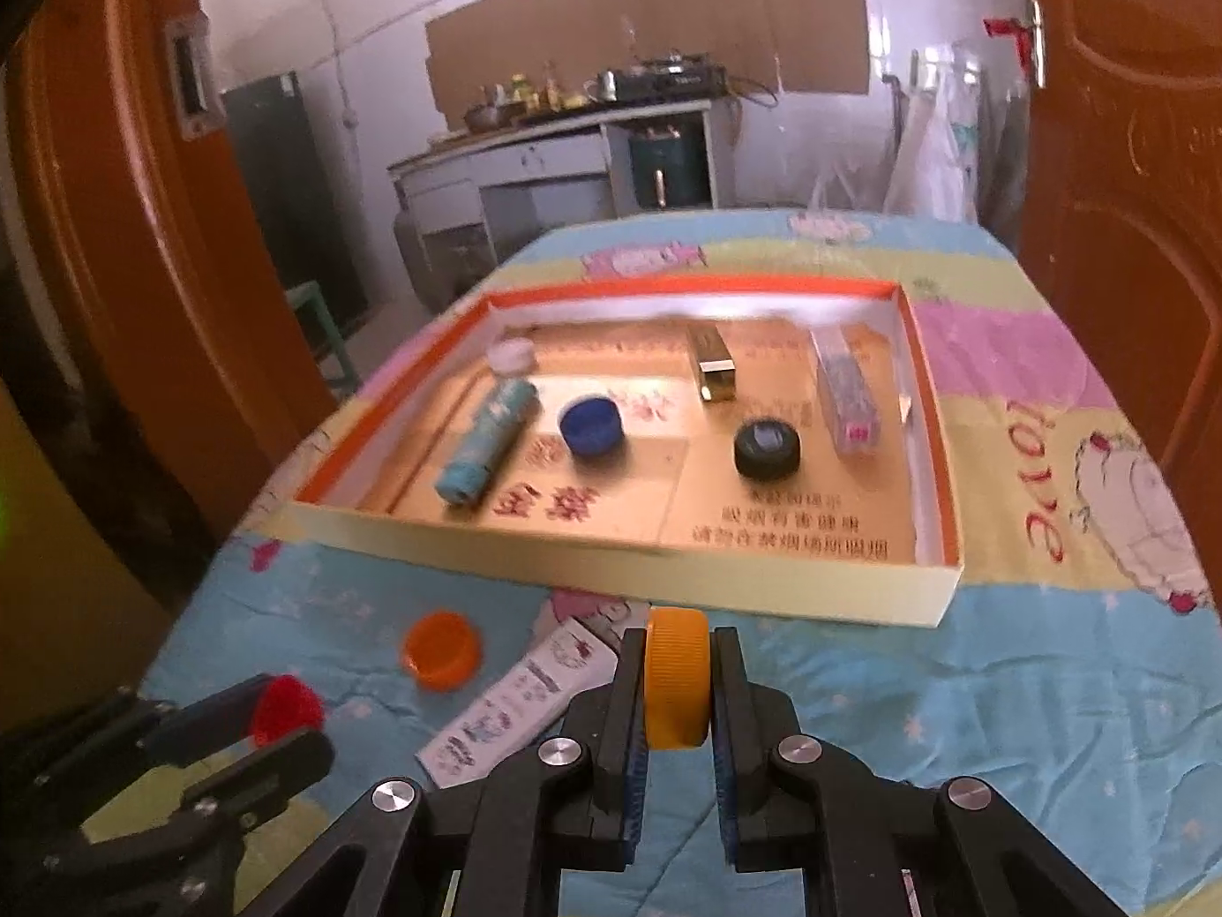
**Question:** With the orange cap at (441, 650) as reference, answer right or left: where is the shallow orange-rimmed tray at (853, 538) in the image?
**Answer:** right

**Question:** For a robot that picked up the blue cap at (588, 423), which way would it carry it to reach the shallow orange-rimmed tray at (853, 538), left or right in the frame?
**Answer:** right

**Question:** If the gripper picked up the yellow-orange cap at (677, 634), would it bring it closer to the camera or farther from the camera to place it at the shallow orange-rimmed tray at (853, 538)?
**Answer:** farther

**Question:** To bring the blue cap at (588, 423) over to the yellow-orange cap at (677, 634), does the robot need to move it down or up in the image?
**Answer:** down

